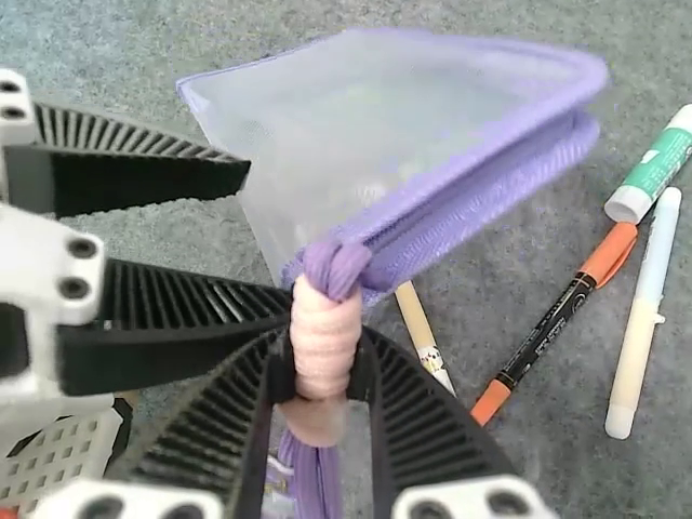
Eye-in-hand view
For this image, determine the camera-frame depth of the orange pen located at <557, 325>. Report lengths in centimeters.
25.7 centimeters from the camera.
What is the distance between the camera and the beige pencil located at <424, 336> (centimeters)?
The beige pencil located at <424, 336> sits about 25.7 centimeters away.
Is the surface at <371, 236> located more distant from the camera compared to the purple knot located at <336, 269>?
yes
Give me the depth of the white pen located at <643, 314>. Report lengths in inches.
Somewhere near 10.1 inches.
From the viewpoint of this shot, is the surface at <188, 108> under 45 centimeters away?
yes
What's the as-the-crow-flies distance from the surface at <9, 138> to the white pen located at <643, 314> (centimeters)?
It comes to 27.8 centimeters.
